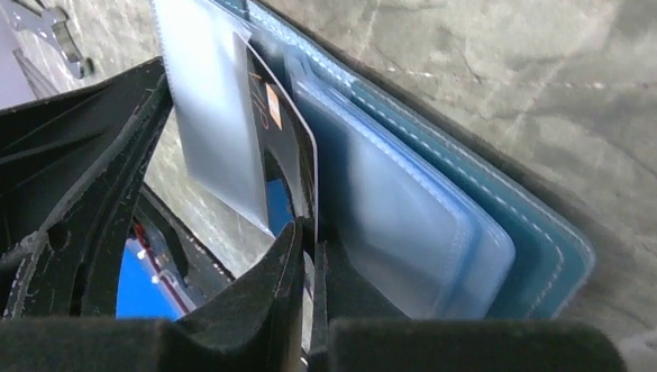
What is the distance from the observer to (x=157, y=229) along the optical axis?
37.8 centimetres

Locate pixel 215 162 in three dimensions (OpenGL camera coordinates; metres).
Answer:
(-0.044, 0.009, -0.191)

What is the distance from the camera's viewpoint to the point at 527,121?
83mm

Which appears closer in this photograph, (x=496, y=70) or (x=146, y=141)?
(x=496, y=70)

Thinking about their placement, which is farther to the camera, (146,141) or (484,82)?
(146,141)

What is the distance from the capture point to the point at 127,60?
245mm

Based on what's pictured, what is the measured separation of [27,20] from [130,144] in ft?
0.949

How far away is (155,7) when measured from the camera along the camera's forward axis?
0.160m

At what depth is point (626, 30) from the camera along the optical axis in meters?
0.064

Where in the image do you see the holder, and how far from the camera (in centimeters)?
[519, 243], 9.5 centimeters

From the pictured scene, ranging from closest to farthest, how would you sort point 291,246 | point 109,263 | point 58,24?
point 291,246, point 109,263, point 58,24

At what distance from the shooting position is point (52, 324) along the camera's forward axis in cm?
3.4

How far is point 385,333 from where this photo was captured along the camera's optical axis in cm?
3.3

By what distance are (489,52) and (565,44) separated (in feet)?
0.044

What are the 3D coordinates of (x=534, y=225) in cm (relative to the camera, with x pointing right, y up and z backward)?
(3.8, -0.7, -8.9)

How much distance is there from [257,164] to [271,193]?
11mm

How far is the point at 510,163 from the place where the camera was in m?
0.091

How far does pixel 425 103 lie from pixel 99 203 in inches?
4.80
